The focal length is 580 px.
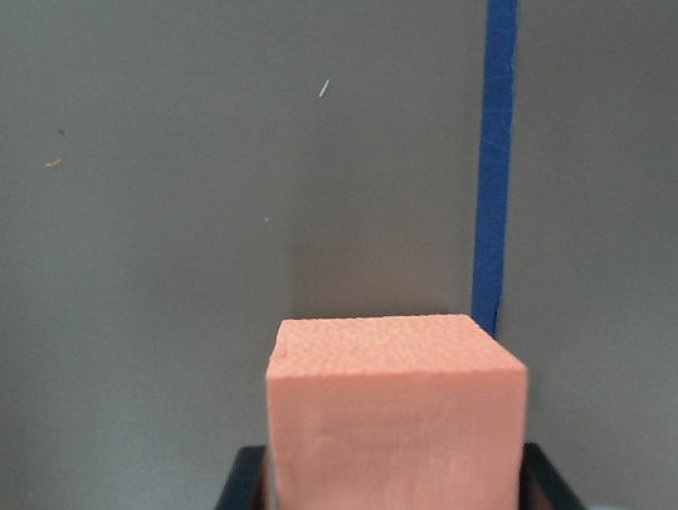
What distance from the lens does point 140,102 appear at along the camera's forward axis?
18.7 centimetres

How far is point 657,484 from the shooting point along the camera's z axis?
198 mm

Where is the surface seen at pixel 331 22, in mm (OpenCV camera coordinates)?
(-2, -74, 185)

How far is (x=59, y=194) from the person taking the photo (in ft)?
0.62

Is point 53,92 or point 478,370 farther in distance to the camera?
point 53,92

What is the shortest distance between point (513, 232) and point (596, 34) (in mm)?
68

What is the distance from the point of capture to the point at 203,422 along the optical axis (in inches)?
7.67

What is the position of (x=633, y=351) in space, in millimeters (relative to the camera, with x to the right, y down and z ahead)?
(99, 32, 194)

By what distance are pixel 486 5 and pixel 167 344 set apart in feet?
0.49

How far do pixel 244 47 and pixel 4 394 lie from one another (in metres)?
0.14

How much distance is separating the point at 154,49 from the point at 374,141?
2.97 inches

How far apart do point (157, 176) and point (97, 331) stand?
0.06m

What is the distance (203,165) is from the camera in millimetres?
188

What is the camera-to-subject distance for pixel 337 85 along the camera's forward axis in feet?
0.61

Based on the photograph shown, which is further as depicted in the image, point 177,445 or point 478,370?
point 177,445

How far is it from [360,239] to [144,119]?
79 millimetres

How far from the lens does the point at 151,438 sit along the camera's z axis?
0.20 meters

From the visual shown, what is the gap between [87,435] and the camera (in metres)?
0.20

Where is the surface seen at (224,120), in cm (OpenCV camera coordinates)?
(-3.7, -4.3, 18.7)

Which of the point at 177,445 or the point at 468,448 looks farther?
the point at 177,445

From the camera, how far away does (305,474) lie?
0.14 metres
